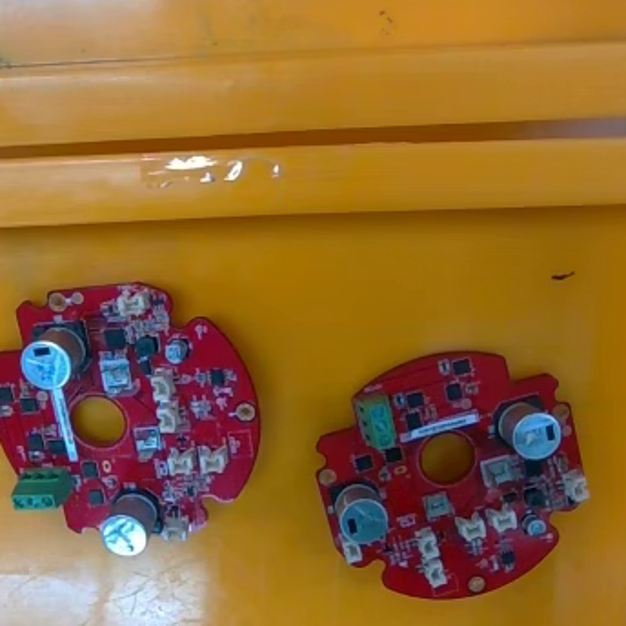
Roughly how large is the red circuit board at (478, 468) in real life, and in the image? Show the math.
Actual size ≈ 9.1 cm
Edge pixels: (326, 507), (577, 444)
Size in pixels = sqrt((577 - 326)^2 + (507 - 444)^2) = 259 px
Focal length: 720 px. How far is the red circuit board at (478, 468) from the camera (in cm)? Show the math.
Depth = focal length * actual size / size in pixels = 720 * 9.1 / 259 = 25.3 cm
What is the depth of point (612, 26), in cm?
21.3
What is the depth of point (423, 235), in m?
0.233
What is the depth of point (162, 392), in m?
0.228
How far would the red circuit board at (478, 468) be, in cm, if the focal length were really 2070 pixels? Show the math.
Depth = focal length * actual size / size in pixels = 2070 * 9.1 / 259 = 72.7 cm
